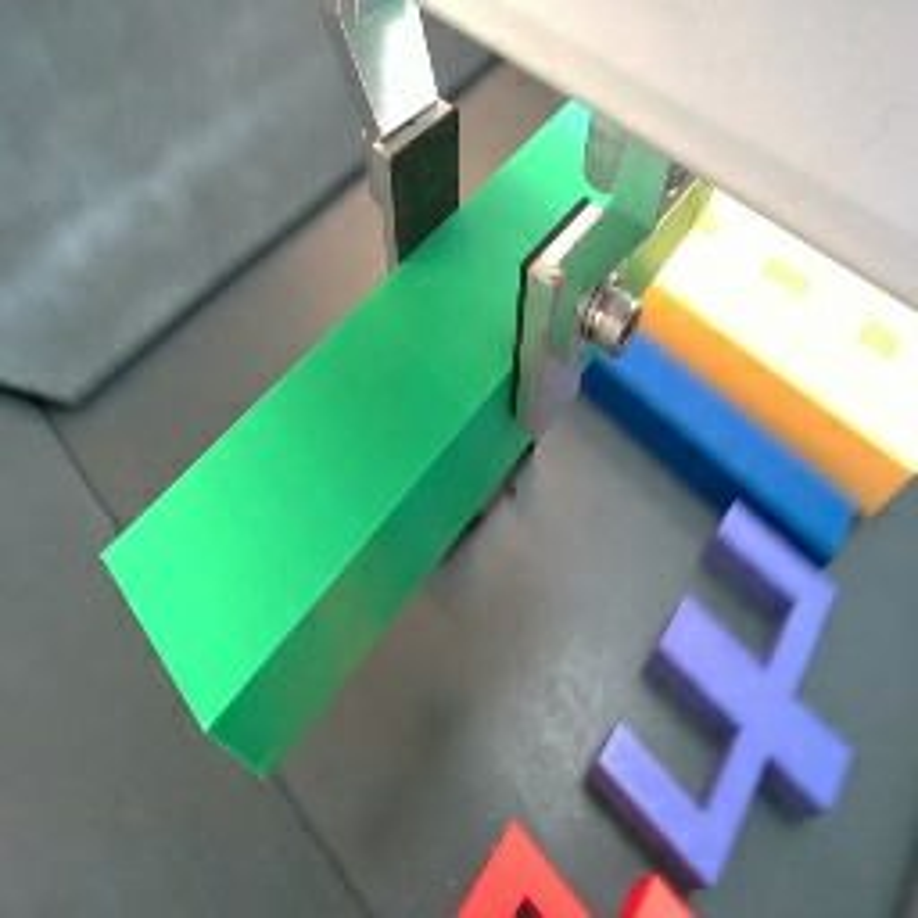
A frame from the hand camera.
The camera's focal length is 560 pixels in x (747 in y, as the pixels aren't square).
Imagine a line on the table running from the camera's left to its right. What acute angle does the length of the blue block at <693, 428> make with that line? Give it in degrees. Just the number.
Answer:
41
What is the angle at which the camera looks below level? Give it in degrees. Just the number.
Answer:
58
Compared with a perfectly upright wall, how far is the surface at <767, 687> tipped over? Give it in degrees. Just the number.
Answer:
90
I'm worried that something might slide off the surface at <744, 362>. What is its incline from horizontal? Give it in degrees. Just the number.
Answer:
88
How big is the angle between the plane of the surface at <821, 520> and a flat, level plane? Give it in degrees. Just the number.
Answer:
1
